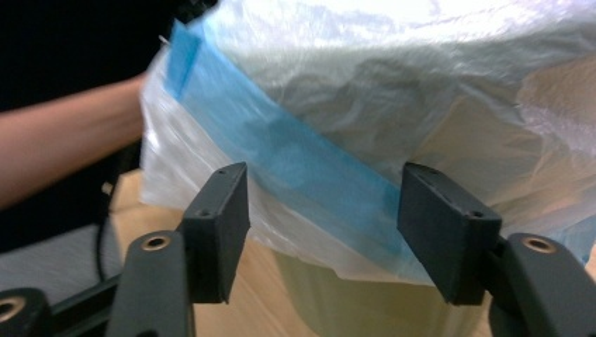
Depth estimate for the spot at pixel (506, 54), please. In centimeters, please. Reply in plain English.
Roughly 7.5 cm from the viewpoint.
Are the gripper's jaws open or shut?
open
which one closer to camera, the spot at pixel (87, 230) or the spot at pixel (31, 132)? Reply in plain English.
The spot at pixel (31, 132) is nearer the lens.
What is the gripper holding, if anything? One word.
Nothing
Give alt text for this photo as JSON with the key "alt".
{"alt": "A black gripper in front of a translucent plastic bag with a blue band, with a person's arm in the background"}
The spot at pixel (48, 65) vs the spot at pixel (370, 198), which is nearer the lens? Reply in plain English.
It looks like the spot at pixel (370, 198) is nearer.
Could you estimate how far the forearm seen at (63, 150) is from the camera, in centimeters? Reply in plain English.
Roughly 28.1 cm.
